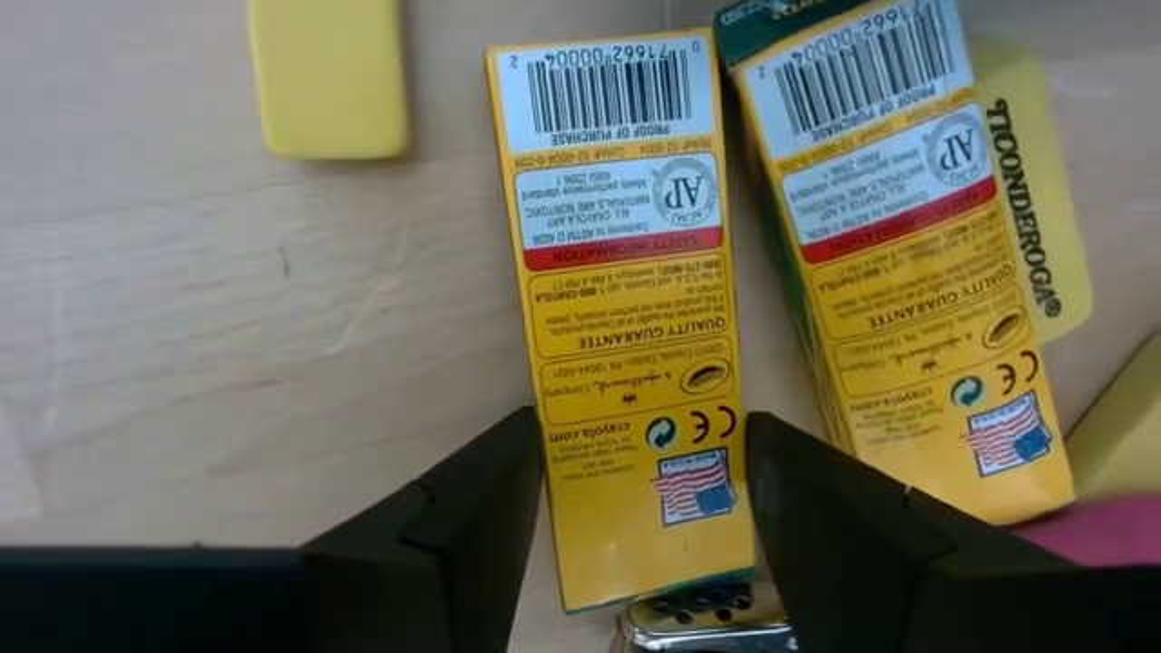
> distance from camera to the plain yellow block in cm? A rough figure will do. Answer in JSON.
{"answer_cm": 9}
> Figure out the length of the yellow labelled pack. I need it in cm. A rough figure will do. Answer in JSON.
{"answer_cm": 9}
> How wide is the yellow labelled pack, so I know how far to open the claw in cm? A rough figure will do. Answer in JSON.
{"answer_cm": 3}
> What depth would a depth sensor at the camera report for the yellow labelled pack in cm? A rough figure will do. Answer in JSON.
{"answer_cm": 9}
